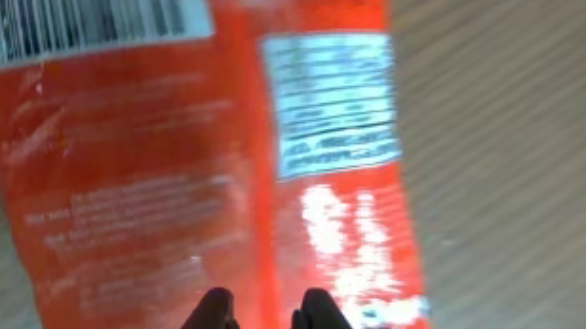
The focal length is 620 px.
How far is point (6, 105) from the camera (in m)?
0.121
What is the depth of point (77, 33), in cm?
12.5
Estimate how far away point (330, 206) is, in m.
0.143
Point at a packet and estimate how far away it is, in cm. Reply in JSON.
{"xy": [175, 67], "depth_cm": 12.9}
